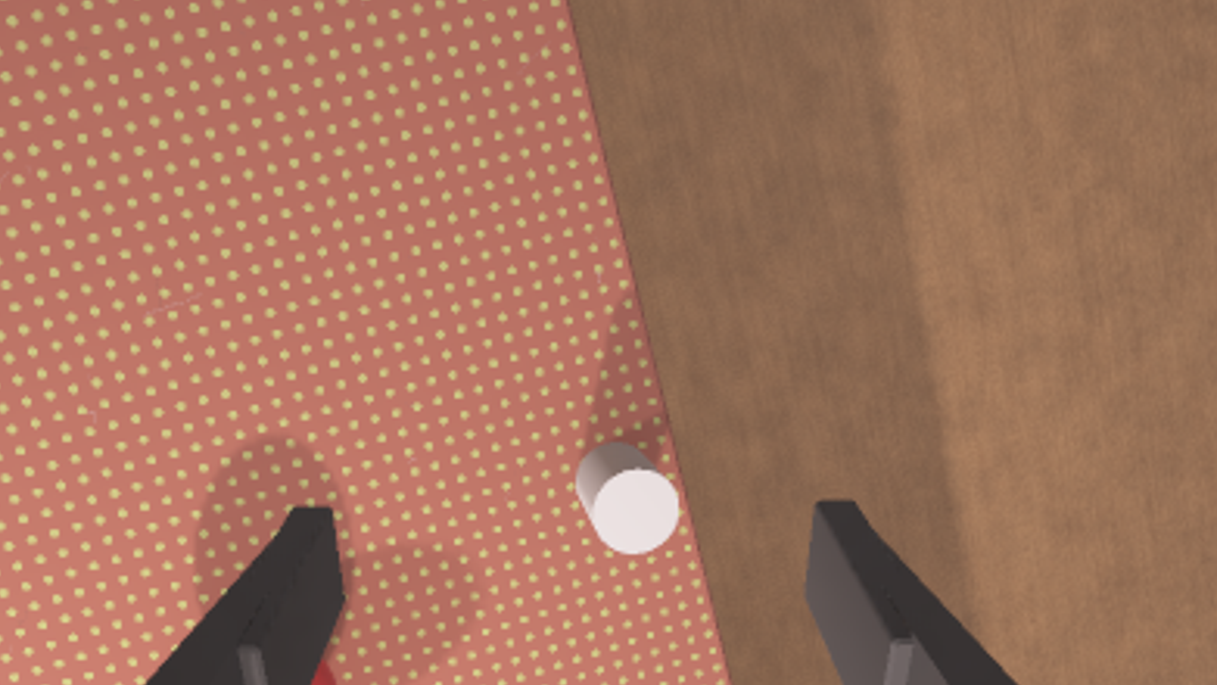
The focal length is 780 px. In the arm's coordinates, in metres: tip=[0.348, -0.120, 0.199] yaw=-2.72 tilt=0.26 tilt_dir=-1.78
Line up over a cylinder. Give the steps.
Cylinder: at (627, 499)
Spot straight below the gripper: (488, 343)
Gap right in the picture ≈ 0.056 m
Gap up in the picture ≈ -0.063 m
Picture right, in the arm's axes = (cos(yaw), sin(yaw)) = (cos(-2.72), sin(-2.72)) = (-0.912, -0.409)
Picture up, in the arm's axes = (-sin(yaw), cos(yaw)) = (0.409, -0.912)
Move = gap right × picture right + gap up × picture up = 0.056 × (-0.912, -0.409) + (-0.063) × (0.409, -0.912) = (-0.077, 0.035) m
Goal = tip + move = (0.348, -0.120) + (-0.077, 0.035) = (0.271, -0.085) m
Length of the move = √((-0.077)² + 0.035²) = 0.085 m
Lined up before the move (within 0.02 m)? 0.085 ≥ 0.02, so no
